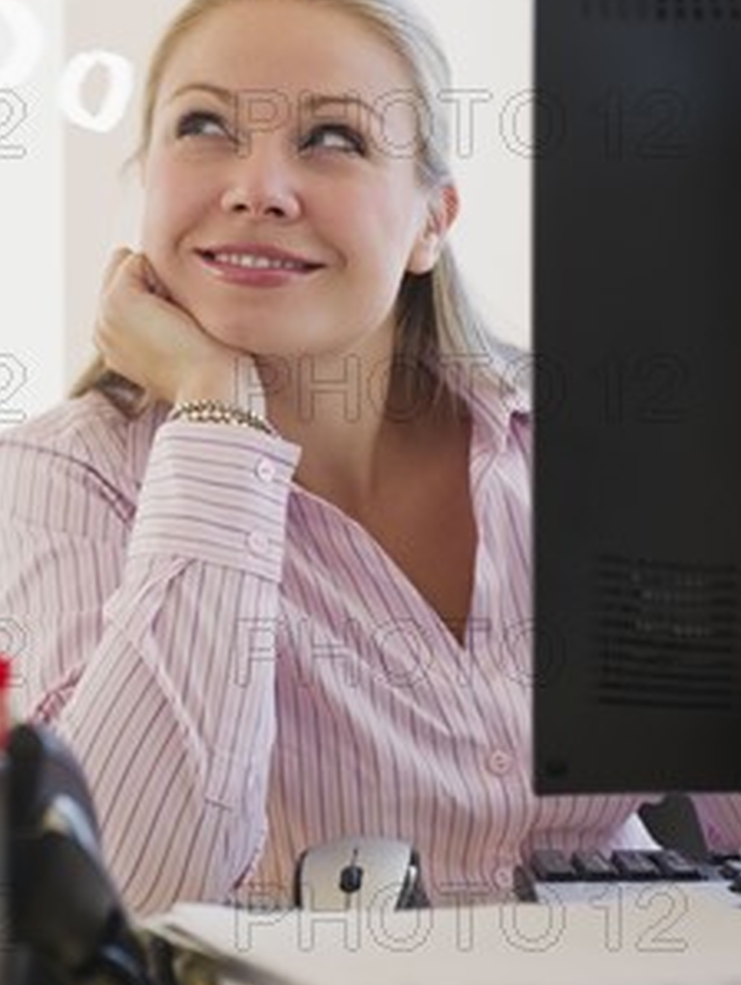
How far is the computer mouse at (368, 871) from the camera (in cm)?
130.0
